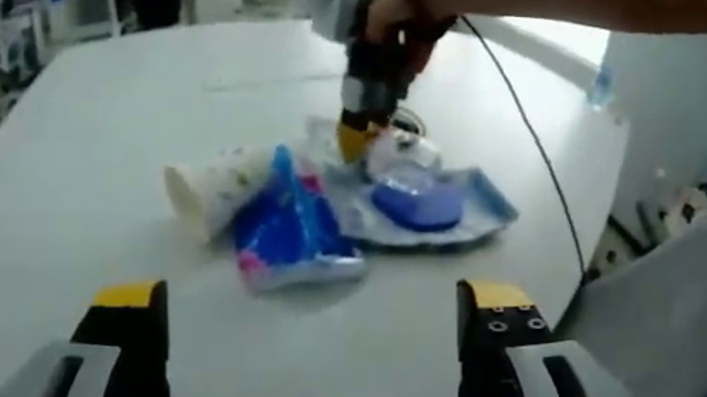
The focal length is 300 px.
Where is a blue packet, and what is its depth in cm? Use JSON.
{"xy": [290, 242], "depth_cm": 22.9}
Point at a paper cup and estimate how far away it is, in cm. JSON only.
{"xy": [208, 192], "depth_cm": 22.1}
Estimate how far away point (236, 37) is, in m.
0.826
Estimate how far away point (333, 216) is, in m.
0.262
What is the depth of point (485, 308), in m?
0.079
